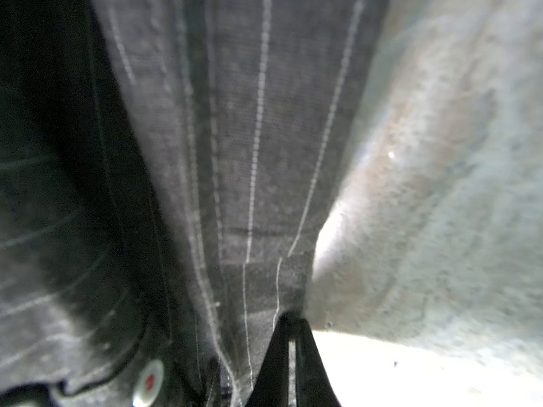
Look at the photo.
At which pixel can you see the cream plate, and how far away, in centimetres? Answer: I can't see the cream plate here.
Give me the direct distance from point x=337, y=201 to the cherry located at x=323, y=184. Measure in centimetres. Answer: I can't tell, because I don't see any cherry.
Point to the fabric, then give the depth in centimetres. Answer: x=255, y=158, 5.5 cm
